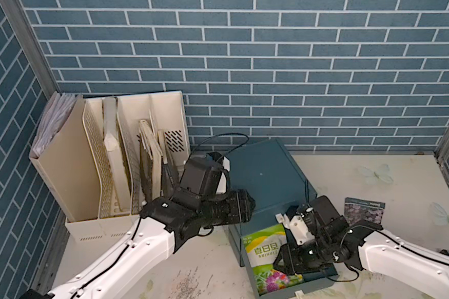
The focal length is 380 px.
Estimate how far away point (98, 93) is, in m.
1.10
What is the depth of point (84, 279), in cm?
47.3
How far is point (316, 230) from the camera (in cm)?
72.3
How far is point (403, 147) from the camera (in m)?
1.27
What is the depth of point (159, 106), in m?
1.03
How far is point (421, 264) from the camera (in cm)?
54.7
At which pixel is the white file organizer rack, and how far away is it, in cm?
(143, 142), 97.1 cm
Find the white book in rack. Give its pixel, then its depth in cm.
(112, 139), 88.9 cm
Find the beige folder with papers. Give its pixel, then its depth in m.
(63, 146), 0.847 m
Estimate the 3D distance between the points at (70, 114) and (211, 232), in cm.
45.8
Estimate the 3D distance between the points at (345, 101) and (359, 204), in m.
0.31
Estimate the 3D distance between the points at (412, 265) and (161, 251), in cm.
36.6
